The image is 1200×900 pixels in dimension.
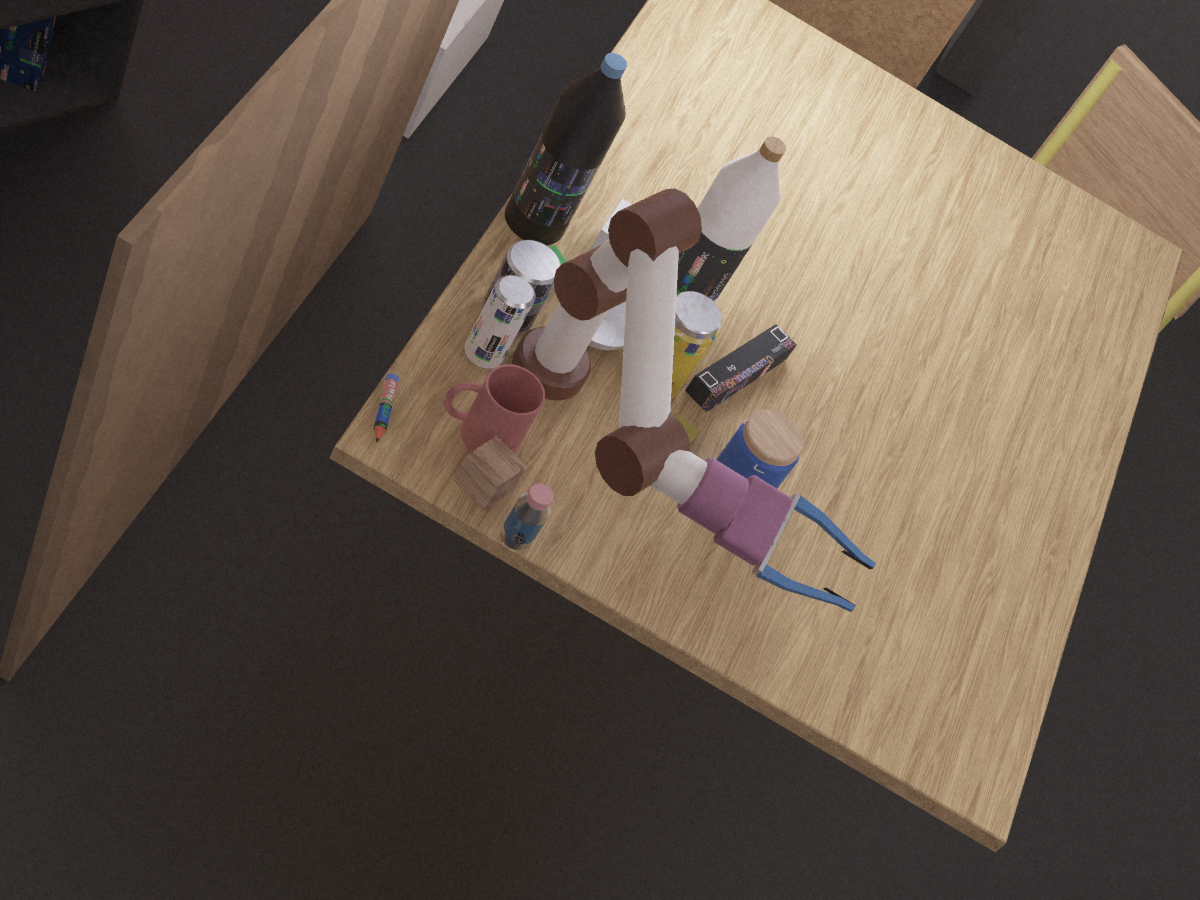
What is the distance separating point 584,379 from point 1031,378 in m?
0.750

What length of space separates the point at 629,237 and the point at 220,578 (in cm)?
128.0

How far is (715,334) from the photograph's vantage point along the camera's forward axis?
8.462ft

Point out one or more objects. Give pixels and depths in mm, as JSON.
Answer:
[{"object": "box", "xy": [740, 368], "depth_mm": 2698}, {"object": "can", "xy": [499, 321], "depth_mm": 2505}]

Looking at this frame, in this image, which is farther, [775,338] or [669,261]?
[775,338]

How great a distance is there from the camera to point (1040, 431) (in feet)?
9.500

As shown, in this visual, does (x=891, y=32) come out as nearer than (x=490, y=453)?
No

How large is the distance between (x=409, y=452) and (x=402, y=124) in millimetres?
1364

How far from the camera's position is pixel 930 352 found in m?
2.907

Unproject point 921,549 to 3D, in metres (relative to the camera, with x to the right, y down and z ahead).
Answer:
(0.429, 0.133, 2.678)

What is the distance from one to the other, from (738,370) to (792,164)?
1.588 ft

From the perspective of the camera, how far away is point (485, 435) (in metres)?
2.464

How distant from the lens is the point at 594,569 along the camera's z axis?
2461 millimetres

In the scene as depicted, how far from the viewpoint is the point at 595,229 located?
2802 mm

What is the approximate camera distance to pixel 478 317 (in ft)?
8.350

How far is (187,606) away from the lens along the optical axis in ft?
10.775

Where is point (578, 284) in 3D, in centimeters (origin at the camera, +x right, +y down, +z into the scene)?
(-2.6, -20.1, 244.2)

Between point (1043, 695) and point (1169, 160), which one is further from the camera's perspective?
point (1169, 160)
